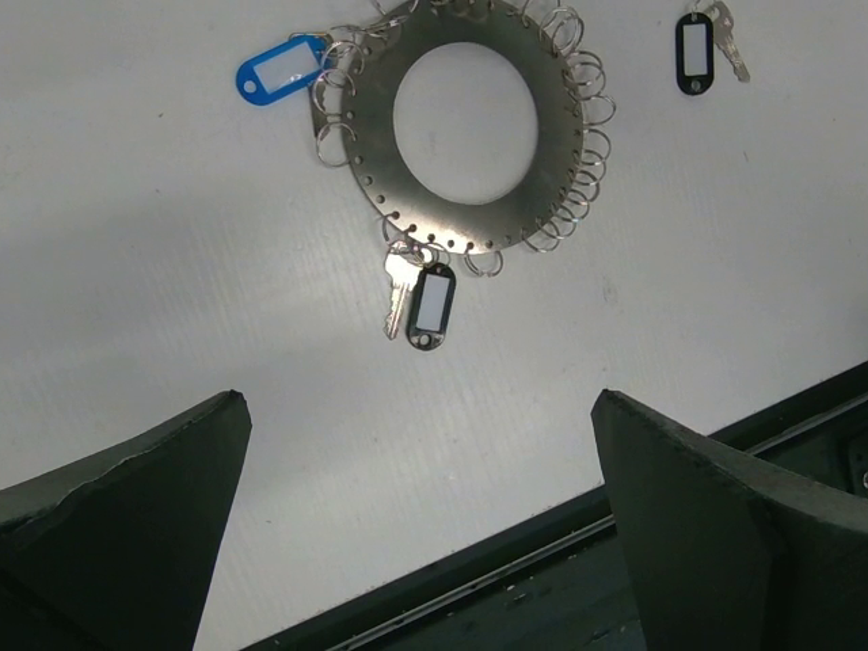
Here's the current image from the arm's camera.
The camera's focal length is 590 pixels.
From fingertips to the black key tag seen at column 427, row 324, what's the distance? No need to be exact.
Answer: 177 mm
From the wrist camera, does the blue tag seen at column 284, row 68 show up left or right of the gripper?
Answer: left
What is the remaining forward travel for the fingers to reach the blue tag seen at column 284, row 68? No need to be exact.
Answer: 204 mm
